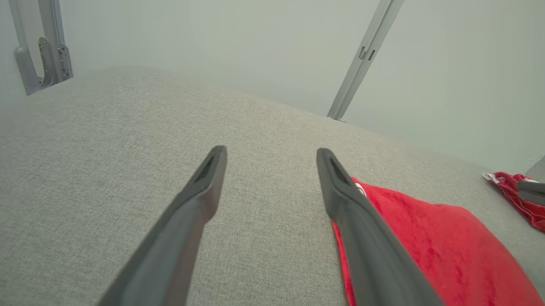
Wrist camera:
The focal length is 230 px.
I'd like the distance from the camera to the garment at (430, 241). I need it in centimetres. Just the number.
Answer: 23.8
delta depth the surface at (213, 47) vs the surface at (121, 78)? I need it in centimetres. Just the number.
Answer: 30.9
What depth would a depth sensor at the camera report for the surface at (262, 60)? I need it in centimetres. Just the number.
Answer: 70.6
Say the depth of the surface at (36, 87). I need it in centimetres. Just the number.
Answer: 64.0
